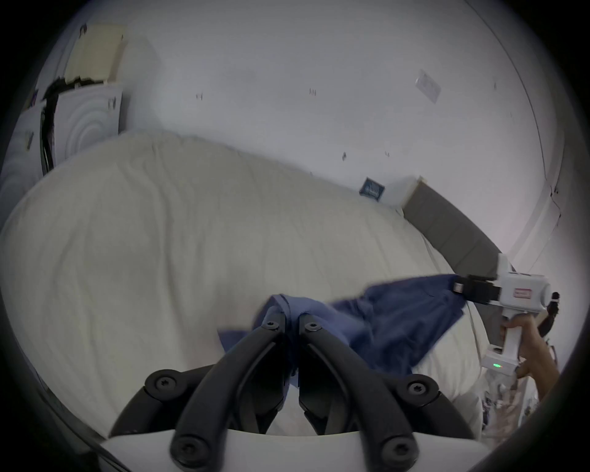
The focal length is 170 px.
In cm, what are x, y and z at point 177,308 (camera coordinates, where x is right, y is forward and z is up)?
(-17.2, 20.5, -10.5)

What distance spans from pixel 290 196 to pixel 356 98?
30.60 inches

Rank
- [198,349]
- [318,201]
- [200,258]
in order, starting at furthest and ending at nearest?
[318,201], [200,258], [198,349]

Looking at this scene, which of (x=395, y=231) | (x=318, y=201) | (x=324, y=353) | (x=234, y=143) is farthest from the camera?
(x=234, y=143)

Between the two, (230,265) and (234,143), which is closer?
(230,265)

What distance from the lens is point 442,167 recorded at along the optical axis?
1005 millimetres

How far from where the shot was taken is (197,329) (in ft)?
0.652

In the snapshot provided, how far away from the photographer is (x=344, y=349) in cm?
6.6

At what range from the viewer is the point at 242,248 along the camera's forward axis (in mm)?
346

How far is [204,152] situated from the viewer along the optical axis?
0.662 m

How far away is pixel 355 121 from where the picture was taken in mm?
867

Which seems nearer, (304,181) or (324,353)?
(324,353)

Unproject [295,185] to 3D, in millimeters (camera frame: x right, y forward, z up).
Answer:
(1, 729, 221)

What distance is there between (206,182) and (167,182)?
0.122 metres

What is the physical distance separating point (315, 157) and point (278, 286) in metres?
0.917

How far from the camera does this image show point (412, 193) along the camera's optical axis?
106.6cm

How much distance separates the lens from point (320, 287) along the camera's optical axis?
349 millimetres

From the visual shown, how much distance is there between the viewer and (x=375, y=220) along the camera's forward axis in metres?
0.789

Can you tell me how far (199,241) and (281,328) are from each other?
0.291 m

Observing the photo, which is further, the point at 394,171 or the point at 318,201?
the point at 394,171

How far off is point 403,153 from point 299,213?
3.233ft

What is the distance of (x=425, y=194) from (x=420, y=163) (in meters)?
0.267
